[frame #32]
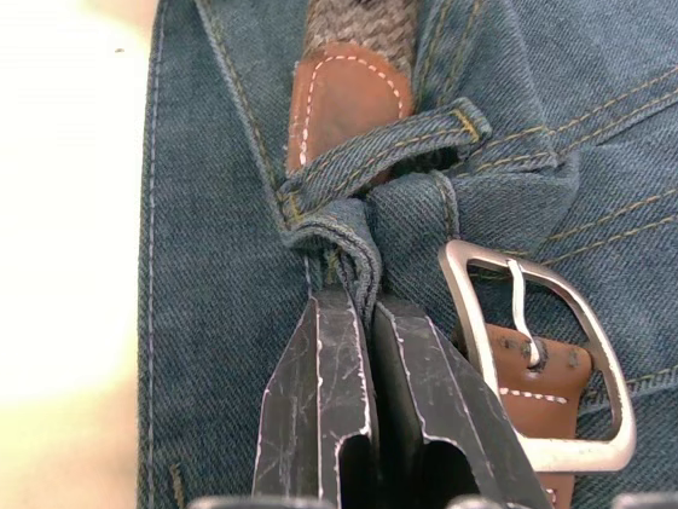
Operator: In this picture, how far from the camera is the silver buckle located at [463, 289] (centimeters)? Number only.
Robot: 9.4
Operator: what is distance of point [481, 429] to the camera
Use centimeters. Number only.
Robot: 6.1
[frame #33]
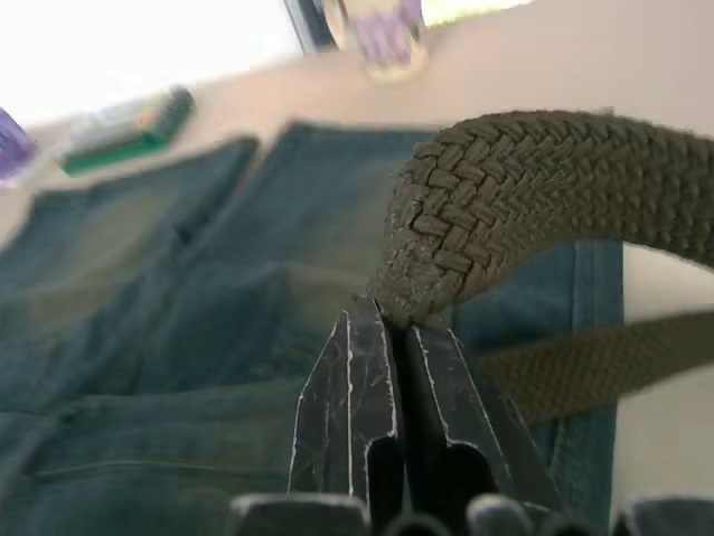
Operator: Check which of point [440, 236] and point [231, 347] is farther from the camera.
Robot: point [231, 347]
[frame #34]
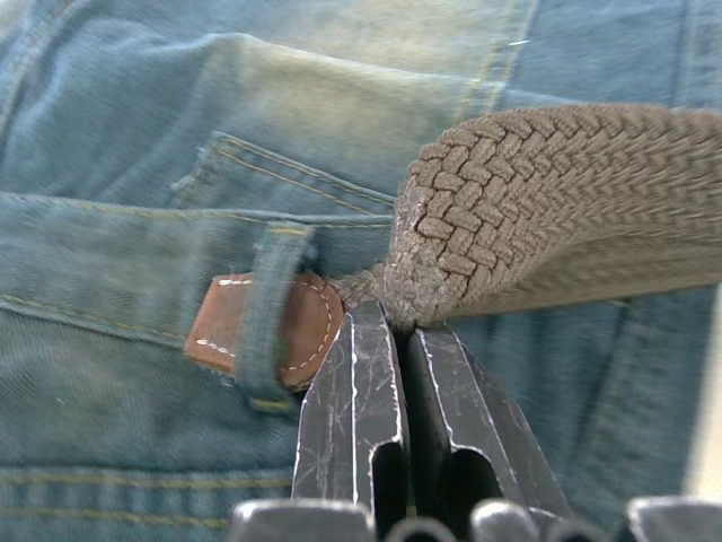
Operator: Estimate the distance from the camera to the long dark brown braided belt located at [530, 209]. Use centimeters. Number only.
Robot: 9.8
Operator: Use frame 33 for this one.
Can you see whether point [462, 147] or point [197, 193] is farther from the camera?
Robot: point [197, 193]
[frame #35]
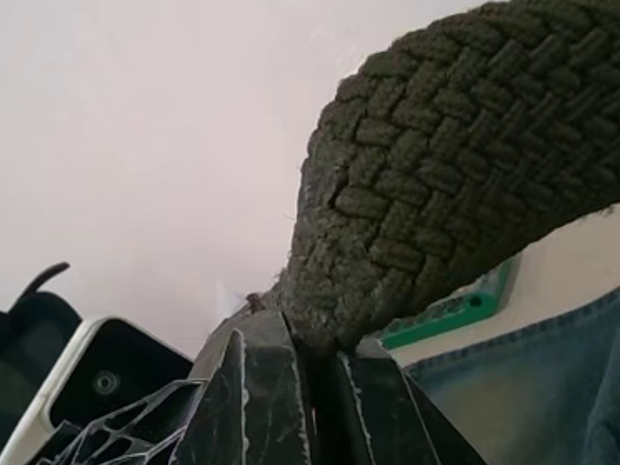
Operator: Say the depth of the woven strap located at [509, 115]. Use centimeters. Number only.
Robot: 8.2
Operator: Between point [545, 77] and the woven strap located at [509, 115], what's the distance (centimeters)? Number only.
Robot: 0.6
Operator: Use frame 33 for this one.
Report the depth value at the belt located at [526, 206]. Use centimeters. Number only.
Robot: 9.6
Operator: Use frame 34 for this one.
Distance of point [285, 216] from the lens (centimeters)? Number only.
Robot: 14.7
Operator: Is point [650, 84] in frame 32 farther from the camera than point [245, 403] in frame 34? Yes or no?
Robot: yes
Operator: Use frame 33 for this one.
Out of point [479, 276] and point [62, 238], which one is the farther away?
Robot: point [62, 238]
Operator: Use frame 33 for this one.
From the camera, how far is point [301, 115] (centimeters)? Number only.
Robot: 40.2
